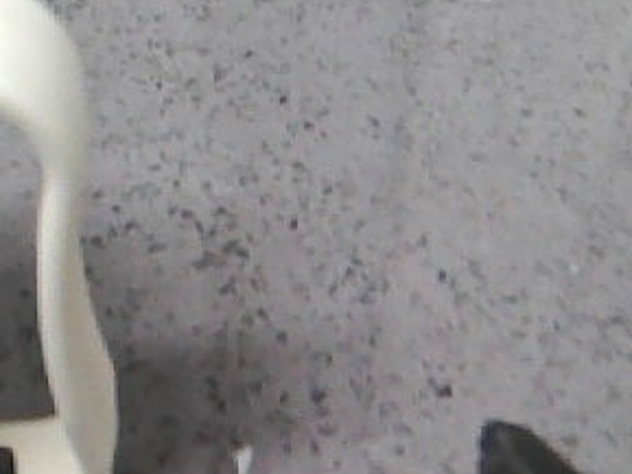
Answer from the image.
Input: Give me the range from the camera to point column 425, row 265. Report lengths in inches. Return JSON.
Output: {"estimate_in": 7.7}
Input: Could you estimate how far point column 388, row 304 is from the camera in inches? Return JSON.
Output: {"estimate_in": 7.4}
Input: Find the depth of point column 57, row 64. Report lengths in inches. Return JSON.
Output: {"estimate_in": 3.9}
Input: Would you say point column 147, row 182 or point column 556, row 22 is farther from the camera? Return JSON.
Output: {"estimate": "point column 556, row 22"}
